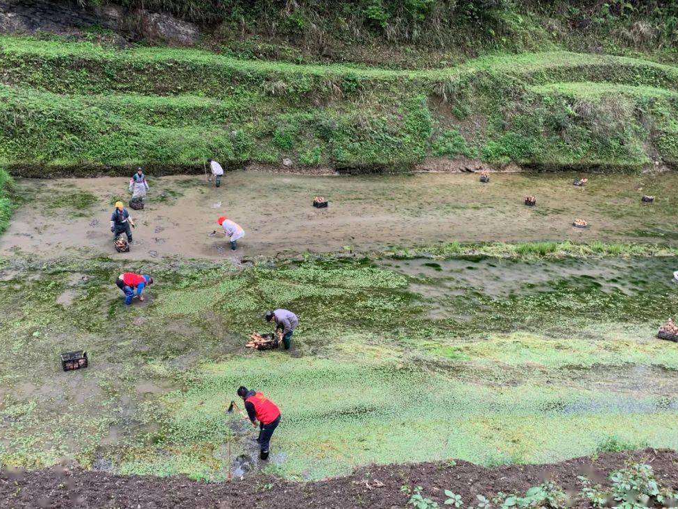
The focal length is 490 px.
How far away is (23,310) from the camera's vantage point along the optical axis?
1002 centimetres

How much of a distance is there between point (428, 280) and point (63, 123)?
14.3 meters

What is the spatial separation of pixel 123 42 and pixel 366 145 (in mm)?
11972

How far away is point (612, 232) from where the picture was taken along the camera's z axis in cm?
1678

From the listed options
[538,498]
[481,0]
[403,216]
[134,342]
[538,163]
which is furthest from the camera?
[481,0]

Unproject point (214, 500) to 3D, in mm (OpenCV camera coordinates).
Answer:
(-1594, 3150, 6239)

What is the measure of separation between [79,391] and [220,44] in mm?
19794

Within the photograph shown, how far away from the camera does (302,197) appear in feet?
57.3

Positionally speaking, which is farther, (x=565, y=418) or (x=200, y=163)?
(x=200, y=163)

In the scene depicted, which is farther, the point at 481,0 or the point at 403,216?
the point at 481,0

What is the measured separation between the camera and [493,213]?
17.5 metres

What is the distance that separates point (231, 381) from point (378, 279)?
208 inches

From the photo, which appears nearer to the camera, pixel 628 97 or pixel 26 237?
pixel 26 237

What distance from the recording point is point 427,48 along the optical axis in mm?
26518

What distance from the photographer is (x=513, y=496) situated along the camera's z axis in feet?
20.3

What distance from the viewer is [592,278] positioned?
13.8 meters

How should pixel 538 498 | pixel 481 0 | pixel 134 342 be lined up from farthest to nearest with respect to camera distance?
pixel 481 0 → pixel 134 342 → pixel 538 498

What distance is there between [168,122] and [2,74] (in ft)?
21.1

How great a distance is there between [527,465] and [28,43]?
23516 millimetres

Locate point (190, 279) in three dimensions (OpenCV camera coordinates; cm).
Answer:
(-364, 61, 1189)

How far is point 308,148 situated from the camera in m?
20.6

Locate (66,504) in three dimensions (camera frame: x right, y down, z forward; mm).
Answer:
(-3343, 3070, 5928)

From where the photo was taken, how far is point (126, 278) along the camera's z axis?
1031 centimetres
